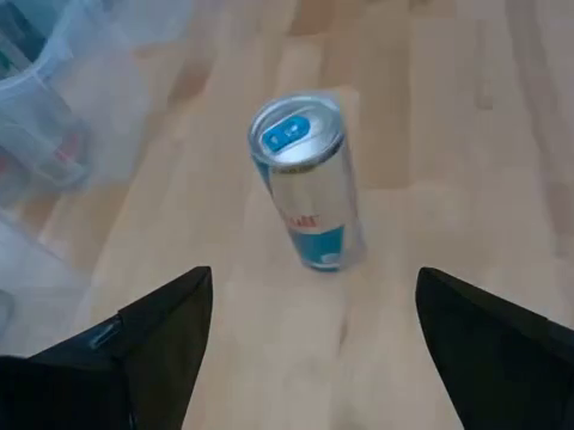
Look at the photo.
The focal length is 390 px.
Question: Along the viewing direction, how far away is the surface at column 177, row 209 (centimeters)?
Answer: Looks like 37.4 cm.

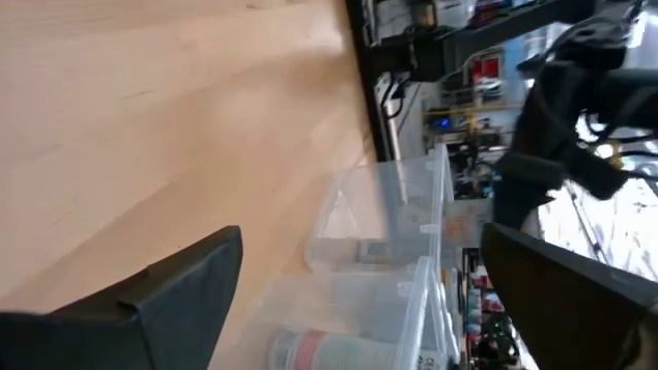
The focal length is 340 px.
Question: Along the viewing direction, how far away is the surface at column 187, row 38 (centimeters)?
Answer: Looks like 24.1 cm.

